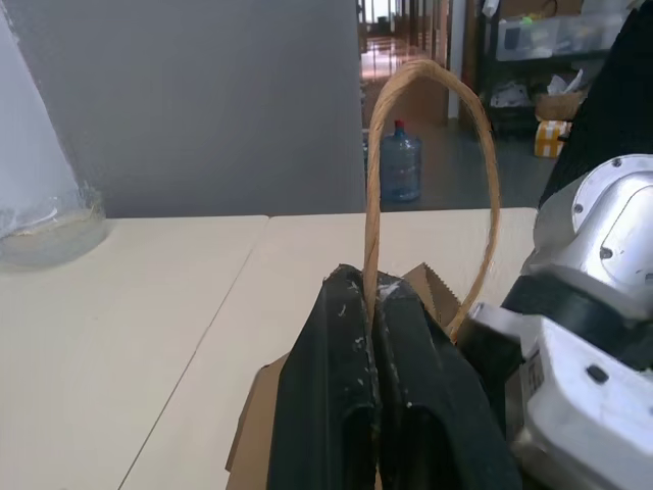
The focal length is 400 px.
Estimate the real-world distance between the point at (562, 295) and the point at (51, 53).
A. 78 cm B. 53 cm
A
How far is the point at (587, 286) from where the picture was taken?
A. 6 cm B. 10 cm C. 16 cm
C
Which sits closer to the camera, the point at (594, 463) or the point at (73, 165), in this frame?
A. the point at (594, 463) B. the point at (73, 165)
A
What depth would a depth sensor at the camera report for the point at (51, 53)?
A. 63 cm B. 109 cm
A
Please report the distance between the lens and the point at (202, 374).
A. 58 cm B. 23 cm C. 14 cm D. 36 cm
D
